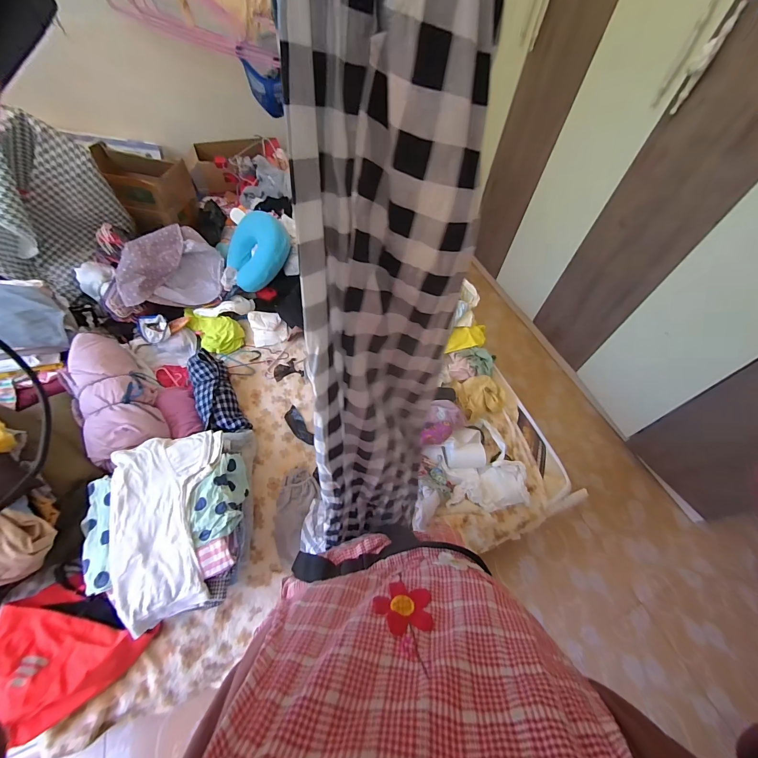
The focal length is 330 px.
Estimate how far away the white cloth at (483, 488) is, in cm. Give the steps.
Opposite edges: (448, 502), (527, 486)
True span: about 22.8 cm
Apparent span = sqrt((527 - 448)^2 + (502 - 486)^2) = 81 px
Distance from the camera = focal length * true span / apparent span = 330 * 22.8 / 81 = 92.9 cm
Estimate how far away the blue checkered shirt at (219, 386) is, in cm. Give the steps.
Opposite edges: (199, 349), (236, 432)
True span: about 27.5 cm
Apparent span = sqrt((236 - 199)^2 + (432 - 349)^2) = 91 px
Distance from the camera = focal length * true span / apparent span = 330 * 27.5 / 91 = 99.7 cm
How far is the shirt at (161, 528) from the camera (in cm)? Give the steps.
Opposite edges: (153, 438), (148, 630)
True span: about 41.1 cm
Apparent span = sqrt((153 - 148)^2 + (630 - 438)^2) = 192 px
Distance from the camera = focal length * true span / apparent span = 330 * 41.1 / 192 = 70.6 cm
